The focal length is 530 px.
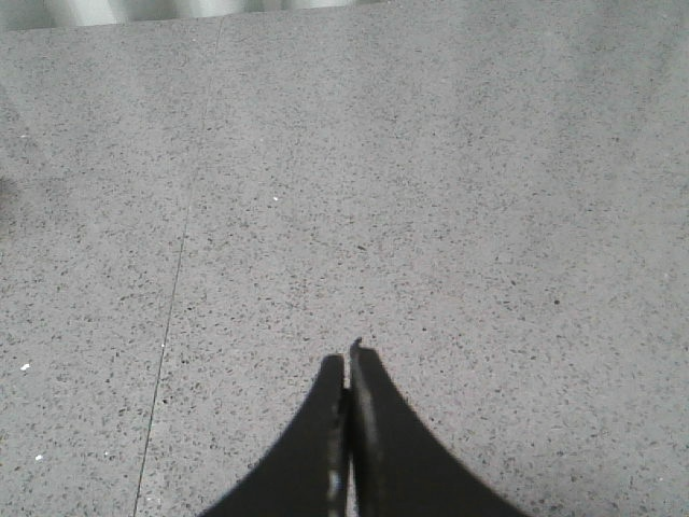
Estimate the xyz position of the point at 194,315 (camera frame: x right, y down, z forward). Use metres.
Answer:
(-0.092, 0.043, 0.333)

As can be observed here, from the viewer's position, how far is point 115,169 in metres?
0.428

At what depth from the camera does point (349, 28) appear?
57.0 centimetres

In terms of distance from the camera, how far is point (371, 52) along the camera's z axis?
1.758ft

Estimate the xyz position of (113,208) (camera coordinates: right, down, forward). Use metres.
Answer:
(-0.170, -0.028, 0.399)

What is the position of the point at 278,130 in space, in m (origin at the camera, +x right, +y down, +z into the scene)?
(-0.054, -0.099, 0.456)

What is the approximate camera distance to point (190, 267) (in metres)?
0.358

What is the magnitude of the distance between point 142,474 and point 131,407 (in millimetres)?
38

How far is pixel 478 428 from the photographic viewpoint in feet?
0.915

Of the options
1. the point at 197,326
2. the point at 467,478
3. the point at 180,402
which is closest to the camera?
the point at 467,478

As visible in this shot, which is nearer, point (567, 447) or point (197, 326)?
point (567, 447)

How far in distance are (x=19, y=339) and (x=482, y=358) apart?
0.277 meters

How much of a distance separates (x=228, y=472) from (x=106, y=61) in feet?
1.461

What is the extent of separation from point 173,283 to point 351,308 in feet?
0.389

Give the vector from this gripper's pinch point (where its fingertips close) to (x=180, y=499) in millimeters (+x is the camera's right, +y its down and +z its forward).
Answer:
(-82, 92, 145)

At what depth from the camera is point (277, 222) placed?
0.383 meters

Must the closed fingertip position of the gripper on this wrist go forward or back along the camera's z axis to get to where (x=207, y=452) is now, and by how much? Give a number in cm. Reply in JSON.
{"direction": "forward", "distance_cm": 15.9}

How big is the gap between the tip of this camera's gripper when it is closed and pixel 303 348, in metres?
0.201

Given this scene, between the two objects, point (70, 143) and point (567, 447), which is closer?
point (567, 447)

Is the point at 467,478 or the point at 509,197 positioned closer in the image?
the point at 467,478

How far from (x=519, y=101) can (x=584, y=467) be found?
316 millimetres

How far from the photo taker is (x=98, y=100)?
1.628ft

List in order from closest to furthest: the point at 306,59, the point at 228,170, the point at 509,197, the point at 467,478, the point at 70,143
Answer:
the point at 467,478 < the point at 509,197 < the point at 228,170 < the point at 70,143 < the point at 306,59

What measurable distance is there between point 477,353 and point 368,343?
0.063 meters

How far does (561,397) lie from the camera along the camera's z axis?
0.288 m

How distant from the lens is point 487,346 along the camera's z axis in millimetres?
310

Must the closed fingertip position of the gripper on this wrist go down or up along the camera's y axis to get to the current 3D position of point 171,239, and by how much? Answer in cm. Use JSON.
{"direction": "up", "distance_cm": 3.6}
